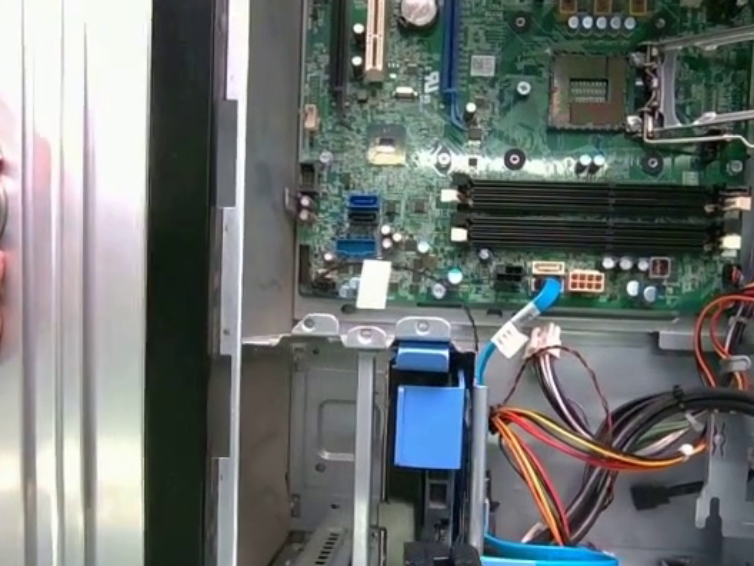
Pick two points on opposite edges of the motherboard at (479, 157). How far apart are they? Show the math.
Real size ≈ 24.4 cm
Edge pixels: (300, 157), (746, 157)
Size in the image = 746 - 300 = 446 px
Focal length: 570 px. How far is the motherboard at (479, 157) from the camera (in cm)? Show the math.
Depth = focal length · real size / size in the image = 570 · 24.4 / 446 = 31.2 cm
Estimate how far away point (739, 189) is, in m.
0.296
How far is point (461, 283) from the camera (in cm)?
31.5
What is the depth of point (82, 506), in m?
0.356
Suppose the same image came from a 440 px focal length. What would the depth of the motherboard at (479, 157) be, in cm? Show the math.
Depth = focal length · real size / size in the image = 440 · 24.4 / 446 = 24.1 cm
